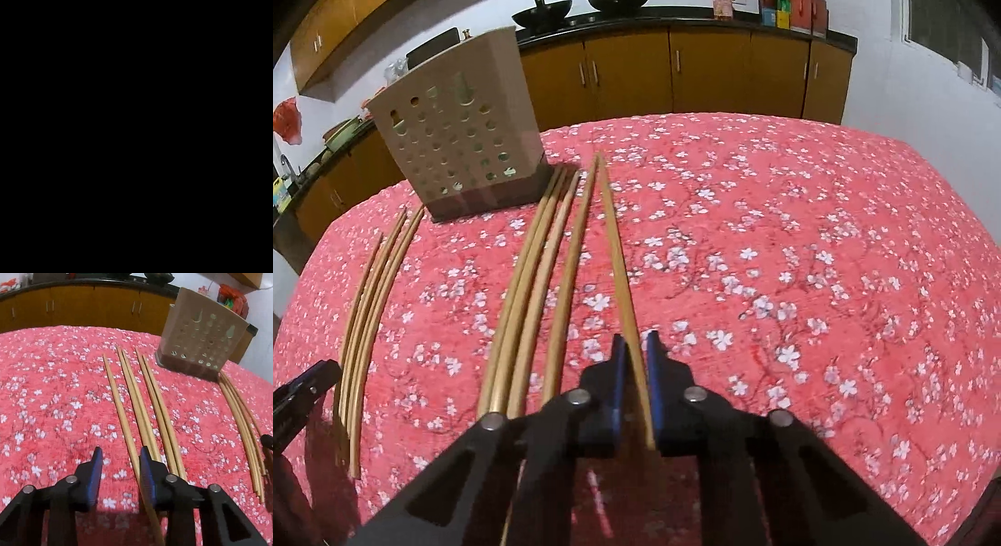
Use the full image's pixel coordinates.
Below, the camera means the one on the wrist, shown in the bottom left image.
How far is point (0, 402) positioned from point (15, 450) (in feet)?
0.256

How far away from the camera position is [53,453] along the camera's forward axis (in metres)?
0.112

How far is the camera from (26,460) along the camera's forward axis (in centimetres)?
10.0

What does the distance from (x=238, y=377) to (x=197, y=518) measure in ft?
1.226

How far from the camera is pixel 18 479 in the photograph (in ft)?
0.281

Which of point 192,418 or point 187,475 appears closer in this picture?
point 187,475

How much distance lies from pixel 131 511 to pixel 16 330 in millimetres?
463

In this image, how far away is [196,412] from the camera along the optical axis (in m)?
0.190

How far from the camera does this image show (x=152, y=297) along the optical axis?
990mm

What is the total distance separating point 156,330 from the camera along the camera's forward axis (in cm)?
125.0

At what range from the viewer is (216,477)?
0.134 meters

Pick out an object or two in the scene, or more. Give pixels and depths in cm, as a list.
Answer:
- tabletop [2,407]: 12.4 cm

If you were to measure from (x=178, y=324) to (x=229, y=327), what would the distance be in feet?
0.300

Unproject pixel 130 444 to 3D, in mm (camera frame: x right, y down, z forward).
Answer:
(-5, 33, 134)

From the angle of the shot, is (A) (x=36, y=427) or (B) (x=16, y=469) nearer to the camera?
(B) (x=16, y=469)

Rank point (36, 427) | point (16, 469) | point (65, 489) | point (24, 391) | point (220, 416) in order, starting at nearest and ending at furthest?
point (65, 489) → point (16, 469) → point (36, 427) → point (24, 391) → point (220, 416)

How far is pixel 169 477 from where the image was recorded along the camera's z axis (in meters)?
0.078

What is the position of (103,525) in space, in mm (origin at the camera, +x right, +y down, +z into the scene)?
(-23, 89, 85)
